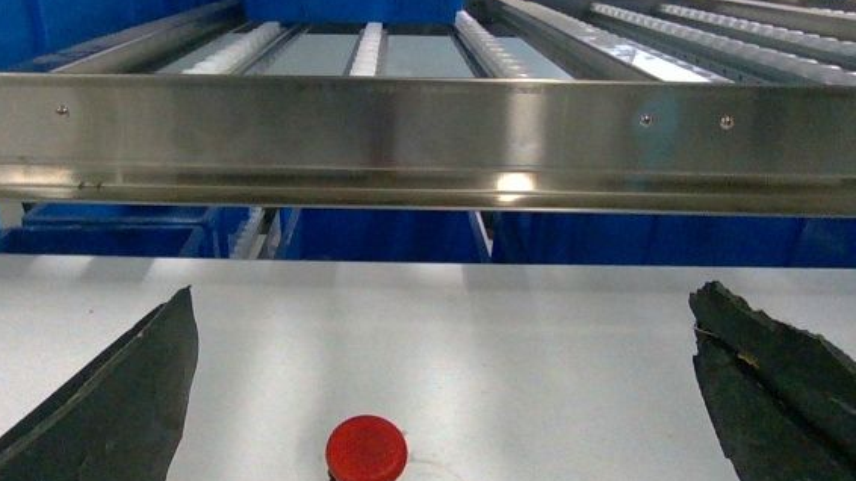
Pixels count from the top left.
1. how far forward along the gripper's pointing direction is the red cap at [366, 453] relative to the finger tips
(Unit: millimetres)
106 millimetres
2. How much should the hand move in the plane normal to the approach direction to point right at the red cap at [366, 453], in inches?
left by 0.7 inches / down by 7.1 inches
